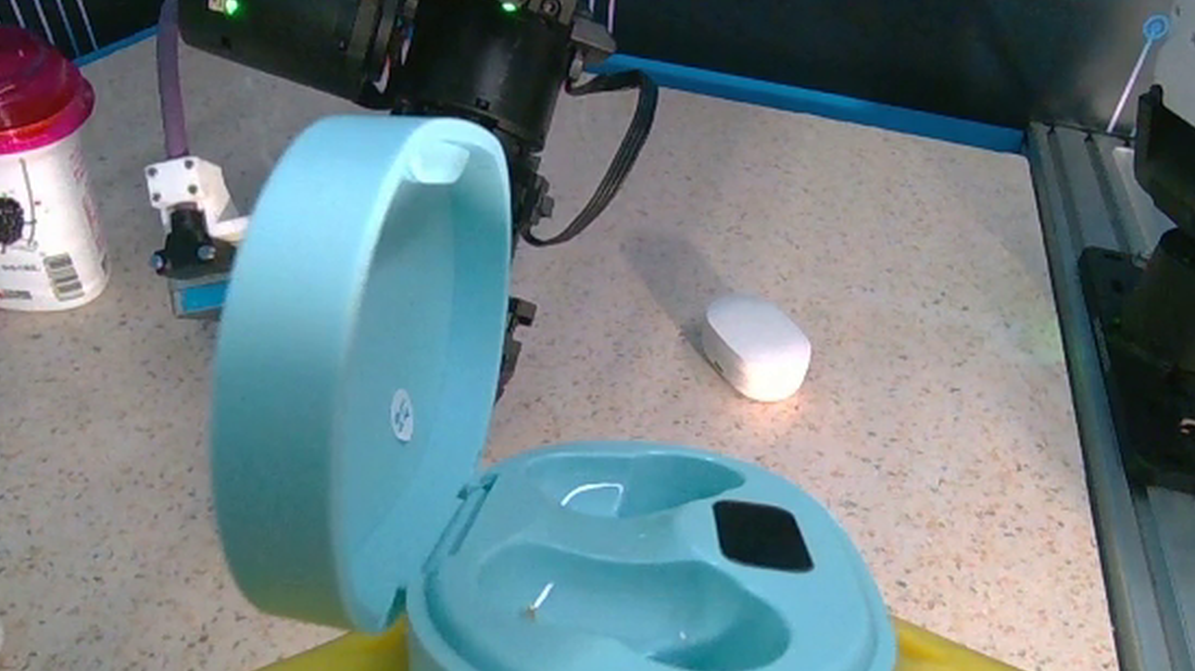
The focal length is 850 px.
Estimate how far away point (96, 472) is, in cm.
33.5
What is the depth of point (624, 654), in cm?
6.1
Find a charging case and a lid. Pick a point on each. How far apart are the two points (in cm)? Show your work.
Charging case: at (689, 630), depth ≈ 7.1 cm
Lid: at (370, 483), depth ≈ 7.5 cm
Gap across the image ≈ 3.0 cm
Depth gap = 7.5 - 7.1 = 0.4 cm
Distance = sqrt(gap across the image^2 + depth gap^2) = sqrt(3.0^2 + 0.4^2) = 3.0 cm
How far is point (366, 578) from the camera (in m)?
0.070
